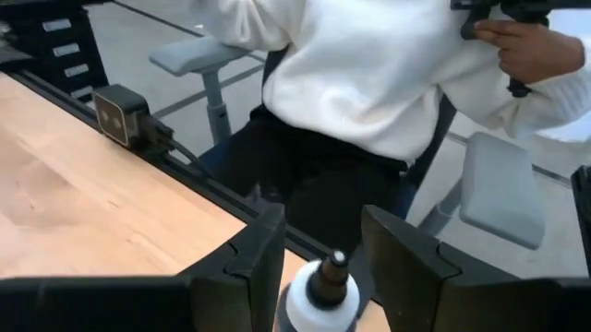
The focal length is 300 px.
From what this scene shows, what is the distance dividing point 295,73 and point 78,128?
398 mm

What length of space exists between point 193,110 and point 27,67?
1.290 metres

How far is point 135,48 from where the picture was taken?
2.185m

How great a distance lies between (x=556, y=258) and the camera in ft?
3.785

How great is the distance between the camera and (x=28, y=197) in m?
0.247

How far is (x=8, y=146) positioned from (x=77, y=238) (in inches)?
5.89

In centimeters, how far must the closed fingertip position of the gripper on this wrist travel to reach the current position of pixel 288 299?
3.8

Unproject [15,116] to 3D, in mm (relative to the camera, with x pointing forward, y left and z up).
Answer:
(323, 308, 57)

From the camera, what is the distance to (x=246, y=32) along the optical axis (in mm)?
629

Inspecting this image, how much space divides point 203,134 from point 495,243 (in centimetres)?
138.3

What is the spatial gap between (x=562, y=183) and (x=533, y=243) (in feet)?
5.073

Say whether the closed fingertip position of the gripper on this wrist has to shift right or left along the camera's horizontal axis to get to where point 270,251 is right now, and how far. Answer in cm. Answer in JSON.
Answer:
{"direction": "left", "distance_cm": 1.7}

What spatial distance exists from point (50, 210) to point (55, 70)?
0.489 meters

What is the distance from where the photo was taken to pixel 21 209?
9.35 inches

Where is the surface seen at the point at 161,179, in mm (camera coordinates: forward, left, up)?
(283, 130, -10)

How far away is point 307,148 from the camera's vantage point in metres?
0.644

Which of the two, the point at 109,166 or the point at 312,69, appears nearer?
the point at 109,166

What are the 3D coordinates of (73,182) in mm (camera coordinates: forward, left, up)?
(266, 201, -12)

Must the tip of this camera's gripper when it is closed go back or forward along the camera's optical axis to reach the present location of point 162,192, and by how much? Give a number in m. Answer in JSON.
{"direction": "forward", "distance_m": 0.162}

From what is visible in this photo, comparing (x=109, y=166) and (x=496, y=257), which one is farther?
(x=496, y=257)

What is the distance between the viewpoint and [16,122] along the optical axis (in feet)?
1.038

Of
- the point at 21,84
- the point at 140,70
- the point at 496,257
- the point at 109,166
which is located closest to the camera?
the point at 109,166

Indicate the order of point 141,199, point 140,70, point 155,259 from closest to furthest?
point 155,259 < point 141,199 < point 140,70

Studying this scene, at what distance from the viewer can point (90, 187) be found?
0.264 metres

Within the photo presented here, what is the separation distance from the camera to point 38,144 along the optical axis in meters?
0.296

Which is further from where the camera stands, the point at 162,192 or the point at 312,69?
the point at 312,69

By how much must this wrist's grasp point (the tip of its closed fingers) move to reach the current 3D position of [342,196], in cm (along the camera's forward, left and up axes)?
(45.9, -7.4, -3.4)
